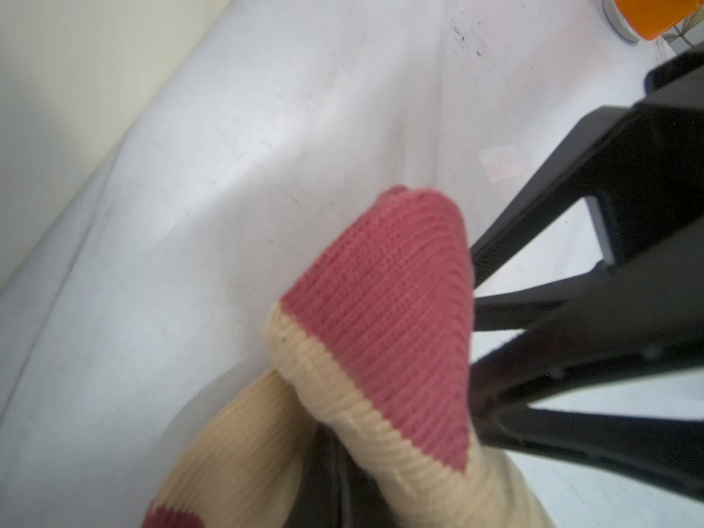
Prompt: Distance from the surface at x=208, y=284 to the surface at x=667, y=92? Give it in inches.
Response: My estimate is 5.3 inches.

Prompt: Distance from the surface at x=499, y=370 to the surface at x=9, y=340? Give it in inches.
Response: My estimate is 4.8 inches.

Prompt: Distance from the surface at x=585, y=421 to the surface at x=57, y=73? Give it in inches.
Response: My estimate is 5.5 inches.

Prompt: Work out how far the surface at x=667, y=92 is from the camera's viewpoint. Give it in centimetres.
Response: Close to 7.5 centimetres.

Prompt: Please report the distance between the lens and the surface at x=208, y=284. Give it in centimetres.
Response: Its depth is about 9.5 centimetres.

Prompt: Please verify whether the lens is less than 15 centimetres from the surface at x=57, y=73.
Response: Yes.

